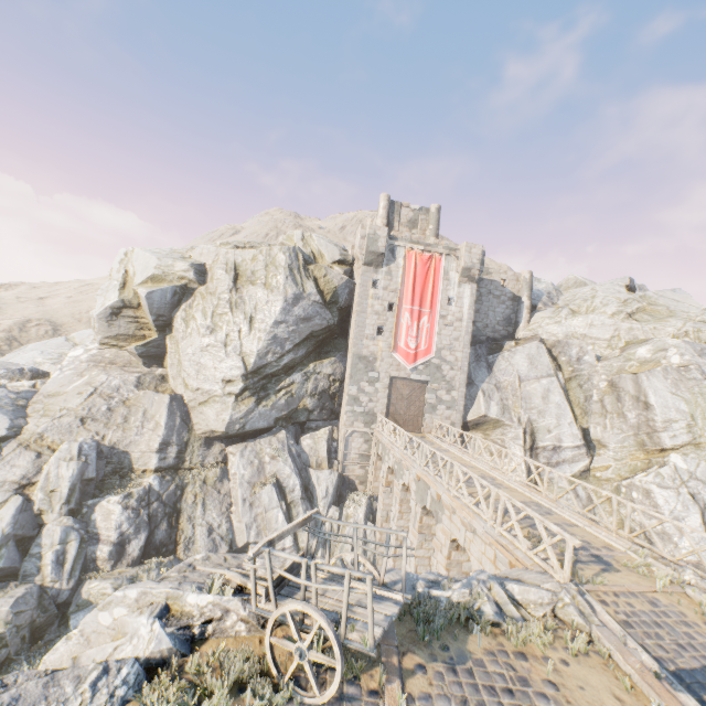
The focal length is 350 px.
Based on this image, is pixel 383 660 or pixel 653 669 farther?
pixel 653 669

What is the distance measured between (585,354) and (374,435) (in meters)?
18.0

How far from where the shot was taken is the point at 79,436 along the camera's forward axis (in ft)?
70.0

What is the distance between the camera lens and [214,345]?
2442 cm

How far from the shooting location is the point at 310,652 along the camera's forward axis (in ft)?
15.3

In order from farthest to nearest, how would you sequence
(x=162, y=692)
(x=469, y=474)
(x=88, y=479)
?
(x=88, y=479)
(x=469, y=474)
(x=162, y=692)

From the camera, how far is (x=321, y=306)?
26.4m

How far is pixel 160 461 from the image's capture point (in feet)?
70.7

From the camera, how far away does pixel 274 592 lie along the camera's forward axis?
5105 millimetres

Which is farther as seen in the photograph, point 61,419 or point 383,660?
point 61,419

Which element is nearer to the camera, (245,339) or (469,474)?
(469,474)

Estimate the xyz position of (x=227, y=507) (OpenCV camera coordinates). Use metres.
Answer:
(-7.76, 9.60, 21.88)

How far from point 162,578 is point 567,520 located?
12.3 m

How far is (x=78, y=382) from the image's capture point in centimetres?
2416

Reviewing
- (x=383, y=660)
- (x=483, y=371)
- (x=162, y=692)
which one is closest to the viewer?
(x=162, y=692)

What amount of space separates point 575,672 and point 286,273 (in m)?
24.3

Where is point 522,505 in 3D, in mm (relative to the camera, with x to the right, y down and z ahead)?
(4463, 4027, 9305)

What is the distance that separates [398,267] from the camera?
26297 millimetres

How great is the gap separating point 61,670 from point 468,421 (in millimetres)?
26118

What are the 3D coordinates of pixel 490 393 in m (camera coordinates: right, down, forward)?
(10.80, 3.17, 27.75)

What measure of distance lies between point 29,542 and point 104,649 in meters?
18.1

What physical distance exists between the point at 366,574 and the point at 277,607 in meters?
1.64

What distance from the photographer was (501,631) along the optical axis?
6414mm
